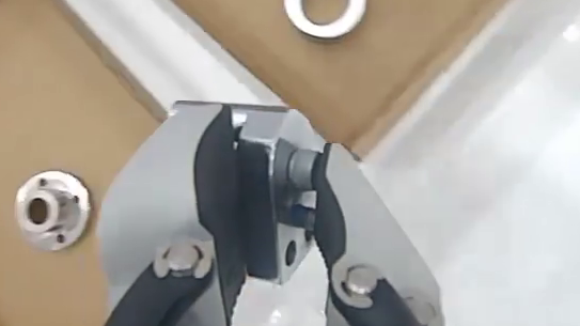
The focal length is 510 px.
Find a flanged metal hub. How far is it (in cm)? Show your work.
Location: (57, 210)
Endpoints: (53, 170), (53, 250)
Span in pixels = 250 − 170 = 80 px
Actual span ≈ 5.7 cm
Depth = focal length × actual span / span in pixels = 510 × 5.7 / 80 = 36.3 cm
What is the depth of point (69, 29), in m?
0.367
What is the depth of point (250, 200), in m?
0.135
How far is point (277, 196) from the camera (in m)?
0.133
